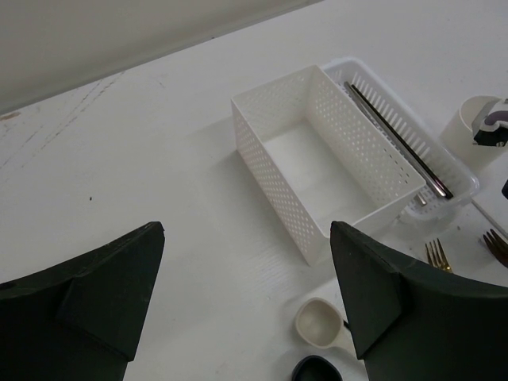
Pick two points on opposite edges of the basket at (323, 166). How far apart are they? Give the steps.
Physical size ≈ 14.8 cm
Edge pixels: (262, 190), (371, 123)
Size in pixels = sqrt((371 - 262)^2 + (190 - 123)^2) = 128 px
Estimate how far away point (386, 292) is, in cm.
8.4
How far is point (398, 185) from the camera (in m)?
0.338
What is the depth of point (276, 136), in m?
0.447
